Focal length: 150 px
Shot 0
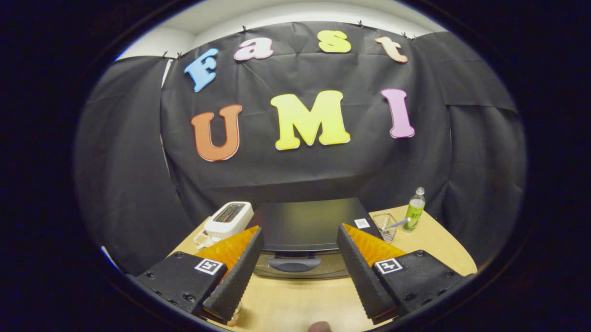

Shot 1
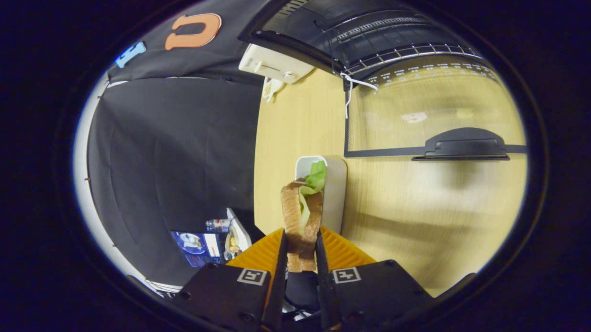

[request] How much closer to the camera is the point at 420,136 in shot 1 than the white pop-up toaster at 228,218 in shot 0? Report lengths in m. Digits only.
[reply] 0.30
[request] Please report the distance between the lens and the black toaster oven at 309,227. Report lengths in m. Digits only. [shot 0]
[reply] 0.32
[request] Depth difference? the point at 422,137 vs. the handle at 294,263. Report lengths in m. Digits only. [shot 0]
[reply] 0.39
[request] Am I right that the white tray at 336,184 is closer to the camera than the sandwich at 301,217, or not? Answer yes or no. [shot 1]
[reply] No
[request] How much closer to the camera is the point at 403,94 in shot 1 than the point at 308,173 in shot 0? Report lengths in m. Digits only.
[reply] 0.54
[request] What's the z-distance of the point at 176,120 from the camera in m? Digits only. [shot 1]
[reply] 0.65
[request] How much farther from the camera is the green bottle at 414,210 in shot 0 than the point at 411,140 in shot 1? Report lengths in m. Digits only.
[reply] 0.23
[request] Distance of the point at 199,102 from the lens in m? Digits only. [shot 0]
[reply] 0.67
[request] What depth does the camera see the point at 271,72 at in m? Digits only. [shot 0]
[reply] 0.64
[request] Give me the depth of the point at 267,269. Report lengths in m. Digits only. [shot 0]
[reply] 0.28
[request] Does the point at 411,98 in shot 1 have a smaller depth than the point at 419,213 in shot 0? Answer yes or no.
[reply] Yes
